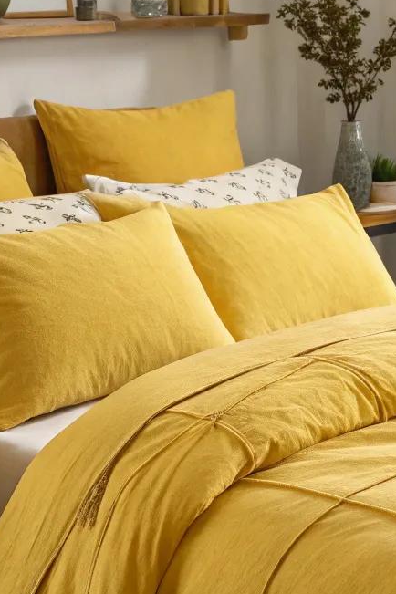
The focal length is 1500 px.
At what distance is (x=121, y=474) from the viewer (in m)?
2.25

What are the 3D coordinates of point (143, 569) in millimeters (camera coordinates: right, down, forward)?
(-79, 398, 2176)

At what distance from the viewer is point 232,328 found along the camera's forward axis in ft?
10.1

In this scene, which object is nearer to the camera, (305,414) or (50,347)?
(305,414)

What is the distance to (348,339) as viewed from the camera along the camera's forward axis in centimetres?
255

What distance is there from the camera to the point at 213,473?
7.14 feet

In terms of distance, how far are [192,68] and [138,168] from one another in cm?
73

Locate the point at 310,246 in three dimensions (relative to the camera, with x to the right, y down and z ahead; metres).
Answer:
(0.24, -0.11, 3.24)

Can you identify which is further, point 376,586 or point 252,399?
point 252,399

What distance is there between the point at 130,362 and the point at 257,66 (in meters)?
1.79

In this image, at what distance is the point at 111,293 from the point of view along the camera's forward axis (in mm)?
2822

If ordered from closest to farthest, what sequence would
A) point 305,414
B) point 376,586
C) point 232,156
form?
point 376,586 → point 305,414 → point 232,156

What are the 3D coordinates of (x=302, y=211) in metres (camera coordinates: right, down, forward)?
(0.23, -0.19, 3.33)

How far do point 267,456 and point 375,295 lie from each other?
1136mm

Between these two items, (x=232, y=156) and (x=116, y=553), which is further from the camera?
(x=232, y=156)

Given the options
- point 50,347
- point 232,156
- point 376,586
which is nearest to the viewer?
point 376,586

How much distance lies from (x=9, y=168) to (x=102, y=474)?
1.13 metres

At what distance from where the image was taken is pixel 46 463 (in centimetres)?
241

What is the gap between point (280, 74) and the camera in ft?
14.6

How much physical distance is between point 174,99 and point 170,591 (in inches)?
84.4

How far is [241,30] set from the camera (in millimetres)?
4199

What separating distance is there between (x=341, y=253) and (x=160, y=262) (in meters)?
0.52

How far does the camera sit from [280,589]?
203cm
